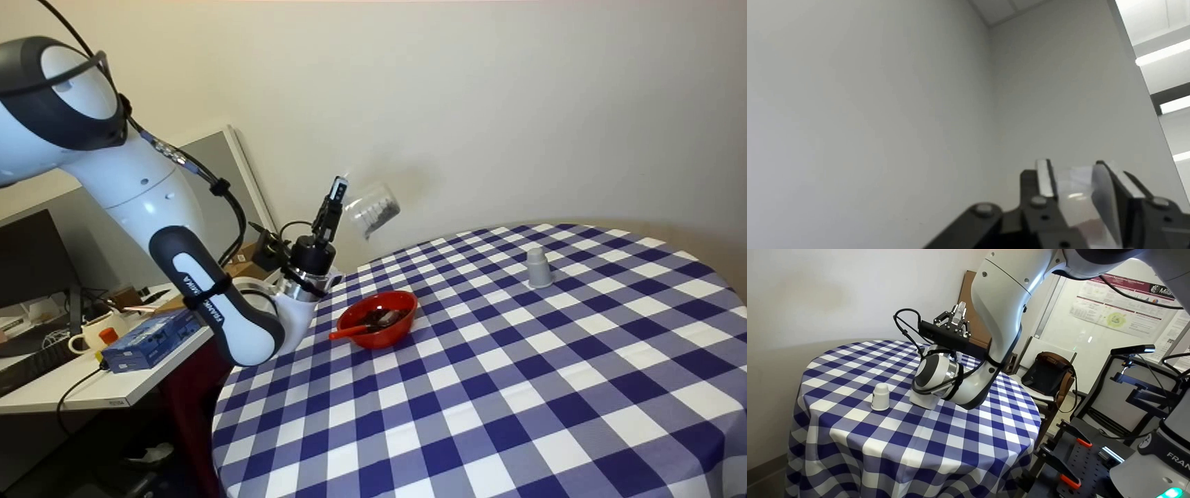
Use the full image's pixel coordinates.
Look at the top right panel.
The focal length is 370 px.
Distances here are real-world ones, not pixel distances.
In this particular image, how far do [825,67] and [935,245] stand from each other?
0.723 metres

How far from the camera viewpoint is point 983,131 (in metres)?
1.475

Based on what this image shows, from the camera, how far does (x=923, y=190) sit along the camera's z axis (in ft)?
3.233

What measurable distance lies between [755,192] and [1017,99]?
115.5 cm

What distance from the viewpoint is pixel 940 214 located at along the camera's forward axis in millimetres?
1036

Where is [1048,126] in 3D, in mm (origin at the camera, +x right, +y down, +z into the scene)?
(324, 7, 1450)

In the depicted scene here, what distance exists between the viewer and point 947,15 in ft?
4.677

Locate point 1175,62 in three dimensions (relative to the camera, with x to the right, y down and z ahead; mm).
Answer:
(1310, -395, 2216)

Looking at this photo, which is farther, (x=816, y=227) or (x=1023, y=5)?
(x=1023, y=5)

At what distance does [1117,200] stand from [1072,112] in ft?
4.391

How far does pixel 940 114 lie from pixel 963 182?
0.233 metres

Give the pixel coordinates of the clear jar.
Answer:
(1078, 202)

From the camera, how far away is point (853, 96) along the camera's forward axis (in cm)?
81.9

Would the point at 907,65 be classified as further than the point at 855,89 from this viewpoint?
Yes

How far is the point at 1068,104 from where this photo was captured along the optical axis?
144.0cm

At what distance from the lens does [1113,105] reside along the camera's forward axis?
4.416 feet

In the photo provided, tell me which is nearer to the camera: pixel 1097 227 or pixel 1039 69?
pixel 1097 227

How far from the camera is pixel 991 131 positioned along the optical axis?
61.51 inches
